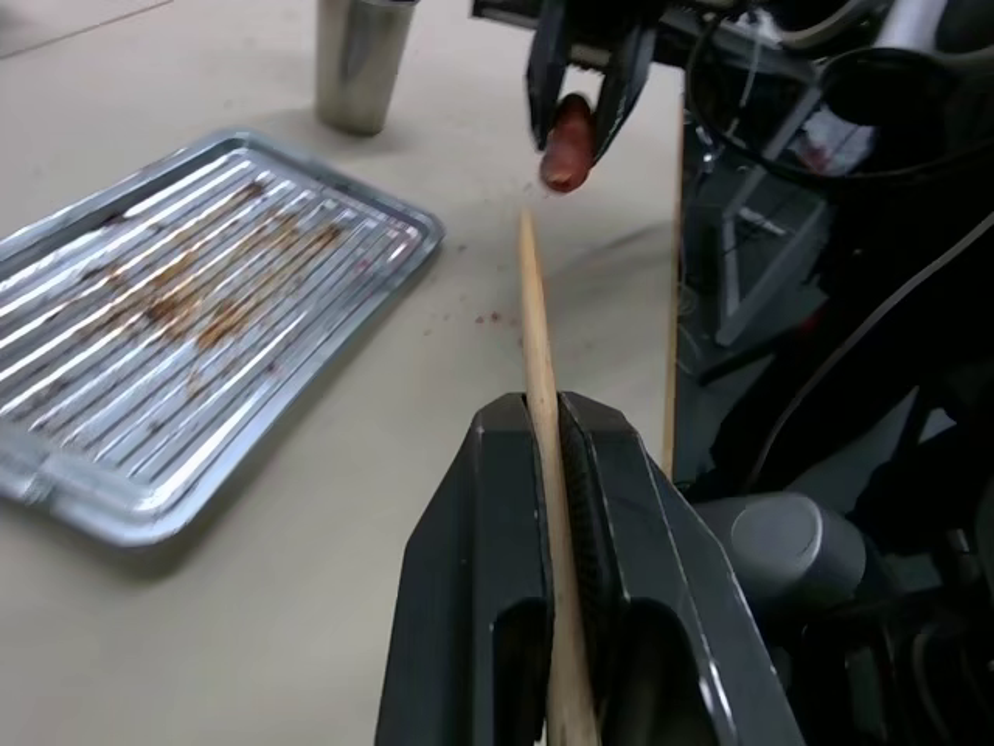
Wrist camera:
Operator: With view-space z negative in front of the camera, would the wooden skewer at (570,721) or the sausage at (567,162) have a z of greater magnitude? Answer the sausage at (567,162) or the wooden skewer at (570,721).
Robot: the sausage
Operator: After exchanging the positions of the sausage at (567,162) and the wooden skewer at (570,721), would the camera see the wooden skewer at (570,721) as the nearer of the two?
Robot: no
